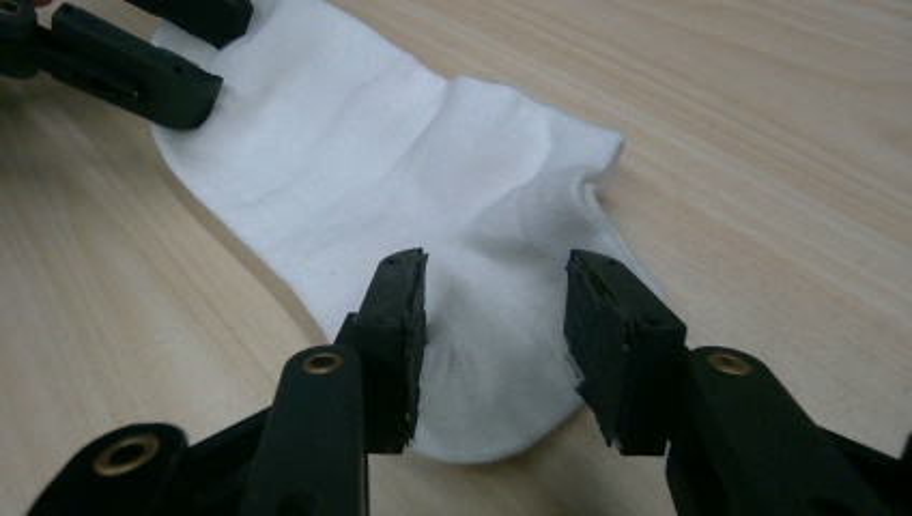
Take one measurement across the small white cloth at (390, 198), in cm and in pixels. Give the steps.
True size ≈ 7.8 cm
Edges: (291, 286), (514, 90)
Size in pixels = √((514 - 291)² + (286 - 90)²) = 297 px
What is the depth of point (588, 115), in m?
0.15
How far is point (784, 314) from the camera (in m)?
0.11
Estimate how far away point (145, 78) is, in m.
0.14
